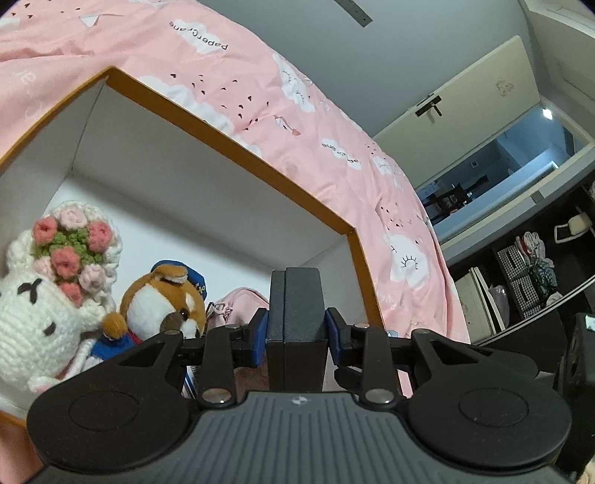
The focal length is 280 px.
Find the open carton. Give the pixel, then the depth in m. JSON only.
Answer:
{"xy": [231, 156], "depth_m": 0.218}

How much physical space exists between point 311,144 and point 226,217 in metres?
0.464

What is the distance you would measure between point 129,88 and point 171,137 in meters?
0.055

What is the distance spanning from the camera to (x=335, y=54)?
1618mm

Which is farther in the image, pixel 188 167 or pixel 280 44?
pixel 280 44

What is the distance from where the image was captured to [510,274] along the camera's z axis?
1675 millimetres

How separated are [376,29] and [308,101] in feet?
4.351

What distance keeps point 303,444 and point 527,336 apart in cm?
205.6

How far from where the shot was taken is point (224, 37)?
53.9cm

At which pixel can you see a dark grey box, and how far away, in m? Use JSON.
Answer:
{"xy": [296, 309], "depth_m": 0.141}

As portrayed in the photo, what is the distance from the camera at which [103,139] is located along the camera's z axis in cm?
17.5

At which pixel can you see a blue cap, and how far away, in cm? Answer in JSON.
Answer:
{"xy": [196, 279], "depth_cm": 19.4}

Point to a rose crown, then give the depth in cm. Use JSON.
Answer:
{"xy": [66, 261], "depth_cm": 10.3}

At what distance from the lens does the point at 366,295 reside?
0.267 m

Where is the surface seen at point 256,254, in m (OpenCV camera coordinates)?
(-0.050, 0.006, 0.322)

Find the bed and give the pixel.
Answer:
[347,180]

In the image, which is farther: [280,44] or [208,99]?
[280,44]

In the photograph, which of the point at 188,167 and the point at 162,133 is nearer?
the point at 162,133

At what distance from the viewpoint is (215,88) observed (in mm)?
430

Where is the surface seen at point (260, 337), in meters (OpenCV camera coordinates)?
(-0.016, 0.037, 0.112)

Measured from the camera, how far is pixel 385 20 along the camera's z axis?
1.386 m

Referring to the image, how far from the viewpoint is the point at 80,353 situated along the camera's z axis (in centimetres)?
10.8
